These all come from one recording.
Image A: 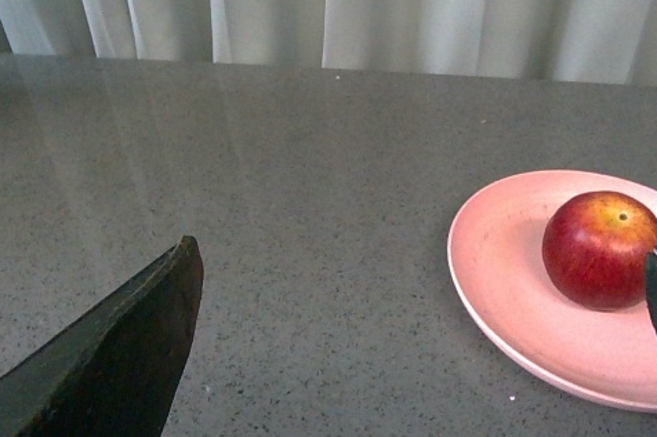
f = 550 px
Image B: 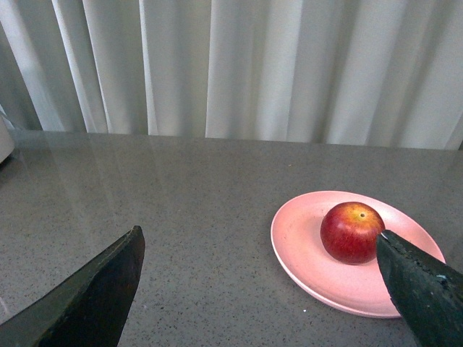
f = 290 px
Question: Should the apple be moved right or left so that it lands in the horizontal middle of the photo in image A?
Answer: left

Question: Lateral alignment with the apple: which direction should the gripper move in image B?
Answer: right

